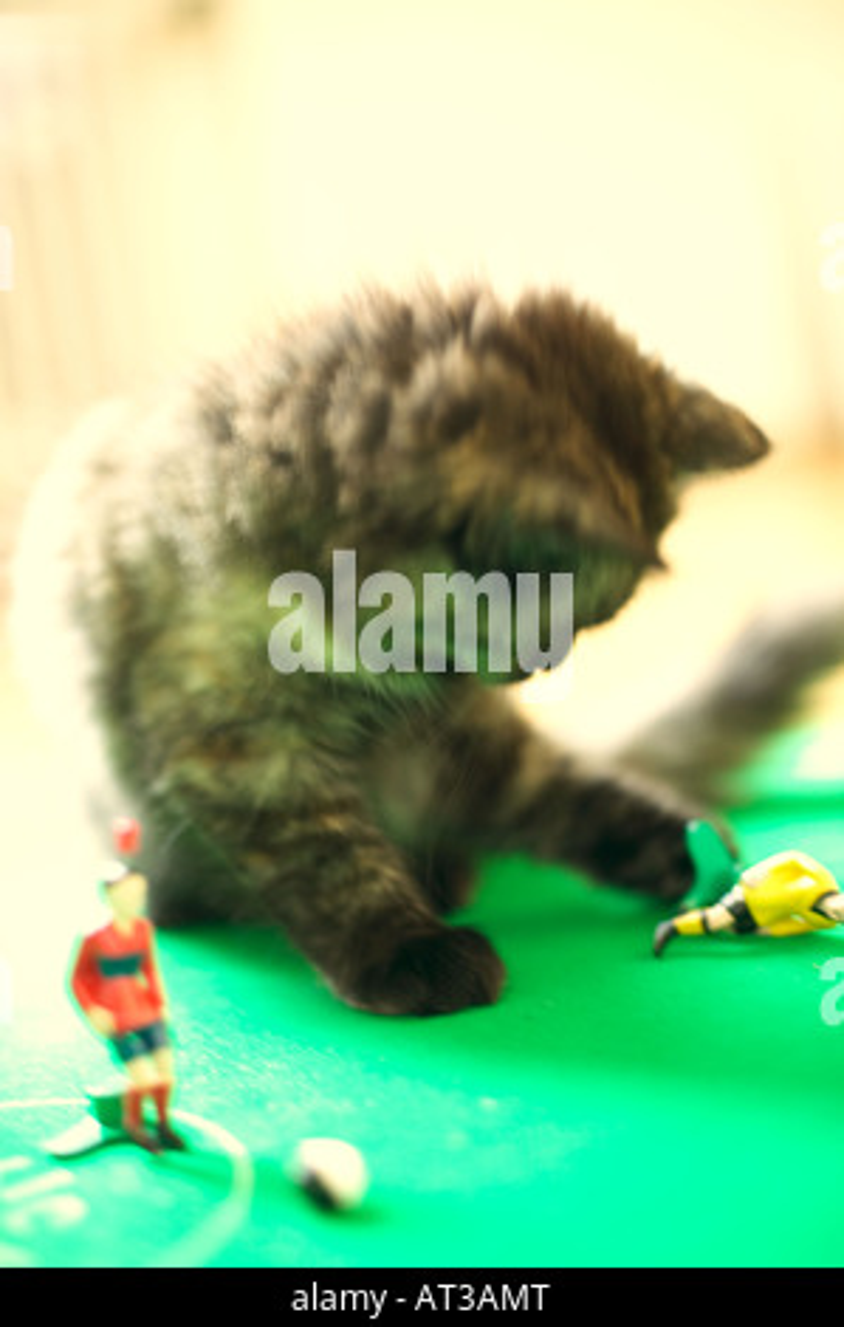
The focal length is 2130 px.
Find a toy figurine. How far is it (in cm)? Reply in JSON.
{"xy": [131, 998], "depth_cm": 45.0}
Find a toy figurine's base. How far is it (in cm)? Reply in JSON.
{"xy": [105, 1130], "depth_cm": 47.4}
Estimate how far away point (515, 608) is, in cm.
53.6
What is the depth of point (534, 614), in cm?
54.0
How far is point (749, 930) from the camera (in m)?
0.56
